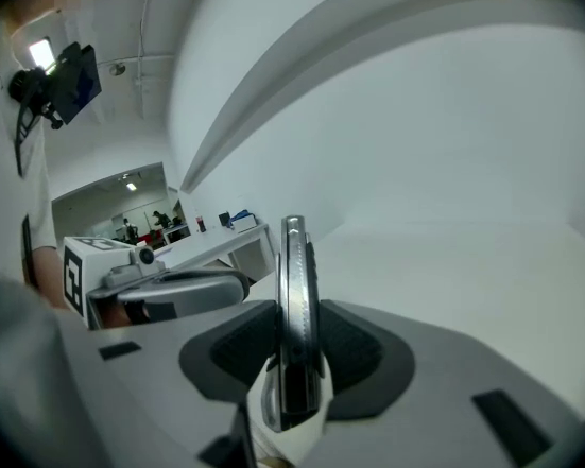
Okay, the spot at x=293, y=302 versus pixel x=344, y=311: which one's closer to the camera? Format: JSON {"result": "pixel x=344, y=311"}
Depth to pixel x=395, y=104, please. Give it in mm. Format: JSON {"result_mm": 336}
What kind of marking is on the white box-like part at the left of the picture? It has a black-and-white square pattern, like a fiducial marker.
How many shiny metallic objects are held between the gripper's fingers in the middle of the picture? There is one shiny metallic object held between the fingers.
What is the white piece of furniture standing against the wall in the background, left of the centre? It is a white table with some items on top.
